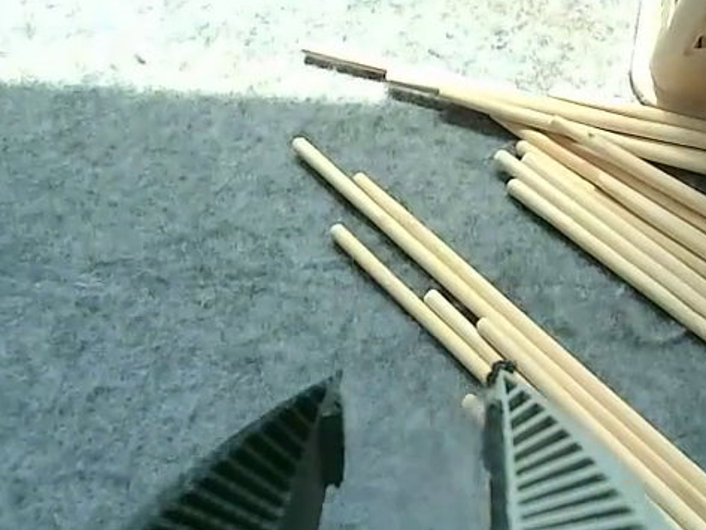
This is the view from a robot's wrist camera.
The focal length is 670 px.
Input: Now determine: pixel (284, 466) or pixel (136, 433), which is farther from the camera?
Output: Pixel (136, 433).
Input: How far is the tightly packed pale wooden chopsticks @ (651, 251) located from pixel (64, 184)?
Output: 20 centimeters.
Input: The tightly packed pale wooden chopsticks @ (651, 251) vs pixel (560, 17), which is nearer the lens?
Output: The tightly packed pale wooden chopsticks @ (651, 251).
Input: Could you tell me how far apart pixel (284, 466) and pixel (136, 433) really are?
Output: 12 centimeters.
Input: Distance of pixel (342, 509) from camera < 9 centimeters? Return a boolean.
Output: False
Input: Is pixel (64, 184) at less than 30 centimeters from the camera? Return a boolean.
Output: True
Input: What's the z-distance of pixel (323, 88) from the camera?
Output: 26 centimeters.
